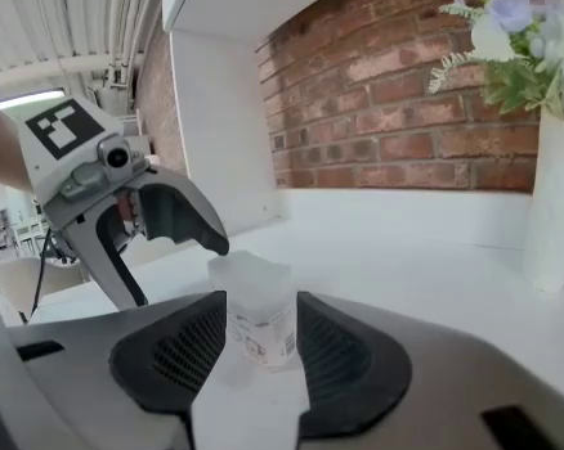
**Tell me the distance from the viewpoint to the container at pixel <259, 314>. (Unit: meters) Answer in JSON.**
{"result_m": 0.125}

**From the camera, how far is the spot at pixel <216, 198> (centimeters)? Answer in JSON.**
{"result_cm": 43.4}

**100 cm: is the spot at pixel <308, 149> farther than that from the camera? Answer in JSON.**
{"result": false}

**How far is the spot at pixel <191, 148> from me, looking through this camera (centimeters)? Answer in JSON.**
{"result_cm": 36.9}

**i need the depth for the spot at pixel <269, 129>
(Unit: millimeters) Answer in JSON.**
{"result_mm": 596}

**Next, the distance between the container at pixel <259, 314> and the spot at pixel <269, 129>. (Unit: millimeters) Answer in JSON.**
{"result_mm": 605}

